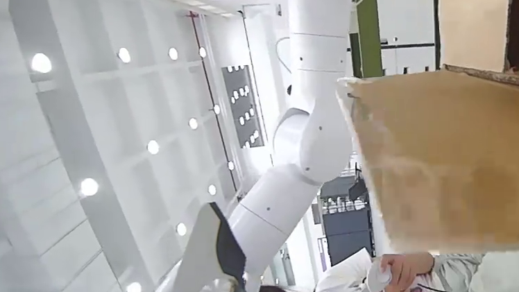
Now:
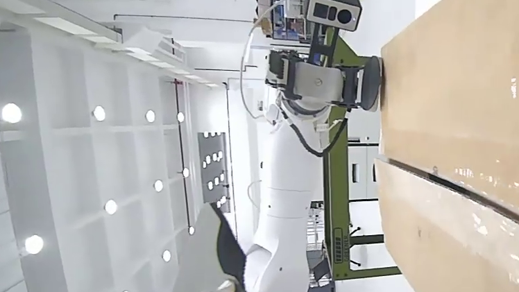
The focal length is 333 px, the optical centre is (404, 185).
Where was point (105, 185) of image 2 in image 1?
[144, 126]
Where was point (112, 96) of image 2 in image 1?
[132, 35]
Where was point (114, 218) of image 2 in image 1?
[158, 158]
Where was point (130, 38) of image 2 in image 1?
out of view
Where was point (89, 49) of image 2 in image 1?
out of view
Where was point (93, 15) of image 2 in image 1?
out of view
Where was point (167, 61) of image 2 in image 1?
out of view
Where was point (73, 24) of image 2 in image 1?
out of view
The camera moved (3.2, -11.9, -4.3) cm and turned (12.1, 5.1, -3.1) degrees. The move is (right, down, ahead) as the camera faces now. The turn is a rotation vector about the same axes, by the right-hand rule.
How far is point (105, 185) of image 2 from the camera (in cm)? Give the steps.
Same point in image 1: (144, 126)
Lens distortion: too large to triangulate
Depth ≈ 486.5 cm
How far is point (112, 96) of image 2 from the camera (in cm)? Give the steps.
Same point in image 1: (132, 35)
Lens distortion: too large to triangulate
Depth ≈ 504.7 cm
